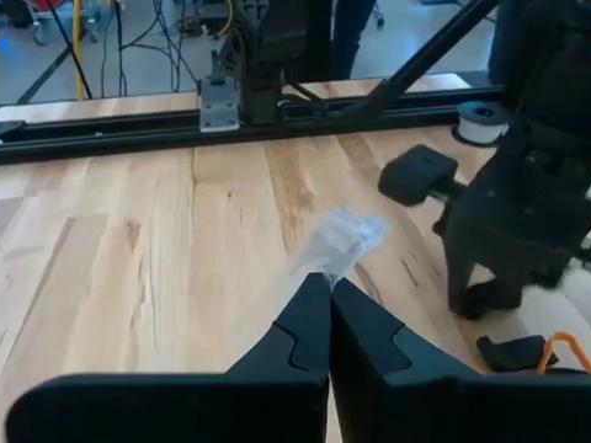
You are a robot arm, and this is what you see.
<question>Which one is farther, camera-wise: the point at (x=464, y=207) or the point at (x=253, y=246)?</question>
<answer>point at (x=253, y=246)</answer>
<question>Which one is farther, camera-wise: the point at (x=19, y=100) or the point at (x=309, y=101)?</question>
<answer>point at (x=19, y=100)</answer>
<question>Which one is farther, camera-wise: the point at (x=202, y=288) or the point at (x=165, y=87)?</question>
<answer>point at (x=165, y=87)</answer>
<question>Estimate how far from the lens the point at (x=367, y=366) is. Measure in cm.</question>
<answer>6.5</answer>
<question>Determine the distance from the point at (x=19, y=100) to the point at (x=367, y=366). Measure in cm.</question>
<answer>317.5</answer>
